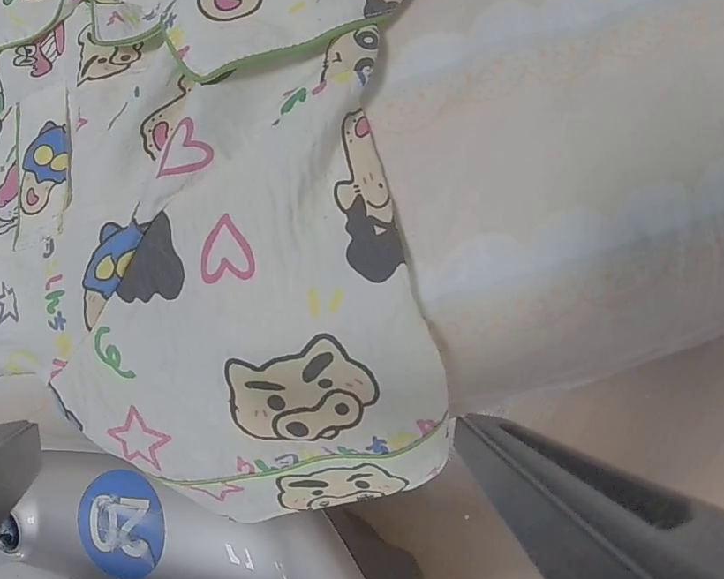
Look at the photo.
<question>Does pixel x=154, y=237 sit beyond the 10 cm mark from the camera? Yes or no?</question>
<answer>Yes.</answer>
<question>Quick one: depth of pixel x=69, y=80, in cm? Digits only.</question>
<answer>18.9</answer>
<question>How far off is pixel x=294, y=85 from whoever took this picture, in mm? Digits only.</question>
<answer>149</answer>
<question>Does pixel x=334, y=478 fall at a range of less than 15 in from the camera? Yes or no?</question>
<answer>Yes.</answer>
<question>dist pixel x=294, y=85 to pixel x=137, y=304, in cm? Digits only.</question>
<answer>9.9</answer>
